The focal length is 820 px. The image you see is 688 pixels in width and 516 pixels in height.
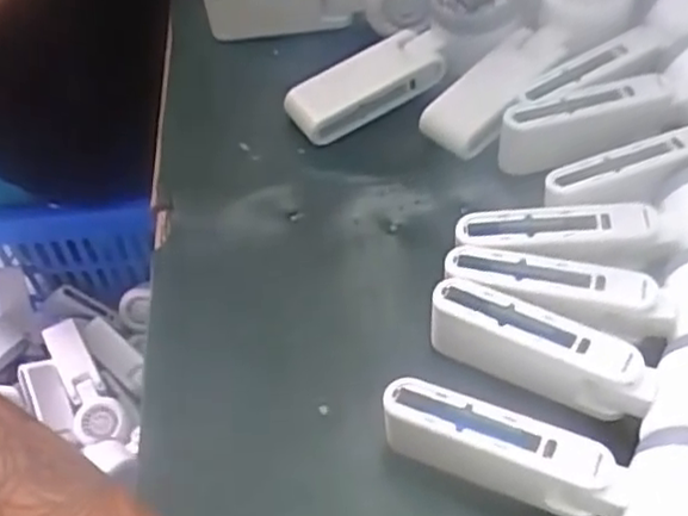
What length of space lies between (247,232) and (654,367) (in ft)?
0.755

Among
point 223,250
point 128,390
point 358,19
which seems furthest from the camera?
point 128,390

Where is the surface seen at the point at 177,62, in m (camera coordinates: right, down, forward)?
(-0.128, -0.150, 0.631)

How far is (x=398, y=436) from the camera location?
0.376 metres

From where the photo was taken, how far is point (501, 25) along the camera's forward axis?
0.516m

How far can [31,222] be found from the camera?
0.893 metres

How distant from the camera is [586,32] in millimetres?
501

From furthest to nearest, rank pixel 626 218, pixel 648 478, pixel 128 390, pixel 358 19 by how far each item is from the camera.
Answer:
1. pixel 128 390
2. pixel 358 19
3. pixel 626 218
4. pixel 648 478

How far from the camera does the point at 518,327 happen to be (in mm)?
391

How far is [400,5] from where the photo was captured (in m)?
0.516

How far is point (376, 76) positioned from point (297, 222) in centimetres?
10.4

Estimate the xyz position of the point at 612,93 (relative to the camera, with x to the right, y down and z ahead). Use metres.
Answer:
(0.152, -0.093, 0.472)

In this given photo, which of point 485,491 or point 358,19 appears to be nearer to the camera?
point 485,491

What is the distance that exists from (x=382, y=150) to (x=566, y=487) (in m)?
0.240

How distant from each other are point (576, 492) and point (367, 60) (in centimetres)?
28.8

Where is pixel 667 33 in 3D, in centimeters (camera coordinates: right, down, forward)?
(19.0, -13.2, 49.2)

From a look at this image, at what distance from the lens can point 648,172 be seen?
43.4 centimetres

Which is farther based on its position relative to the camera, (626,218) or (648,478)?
(626,218)

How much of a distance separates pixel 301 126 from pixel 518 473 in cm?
25.1

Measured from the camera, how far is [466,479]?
374 mm

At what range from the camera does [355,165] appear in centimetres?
49.7

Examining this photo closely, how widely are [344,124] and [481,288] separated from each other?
0.510ft

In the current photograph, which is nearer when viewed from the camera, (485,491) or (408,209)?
(485,491)
